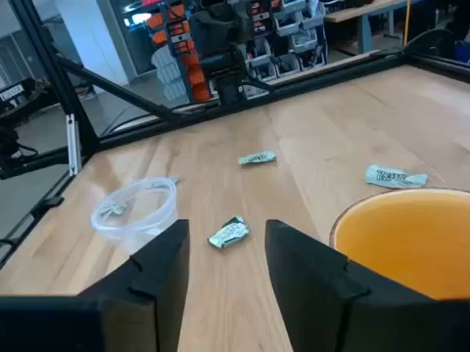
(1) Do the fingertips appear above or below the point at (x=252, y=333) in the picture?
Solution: The fingertips appear above the point at (x=252, y=333) in the picture.
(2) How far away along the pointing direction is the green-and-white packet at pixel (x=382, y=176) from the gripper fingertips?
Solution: The green-and-white packet at pixel (x=382, y=176) is 9.1 in ahead.
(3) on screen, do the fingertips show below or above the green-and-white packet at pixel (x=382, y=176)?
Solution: In the picture, the fingertips are below the green-and-white packet at pixel (x=382, y=176).
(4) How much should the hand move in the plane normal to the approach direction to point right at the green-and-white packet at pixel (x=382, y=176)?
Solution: The sideways and vertical offset from the gripper's axis to the green-and-white packet at pixel (x=382, y=176) is 7.7 in right and 2.6 in down.
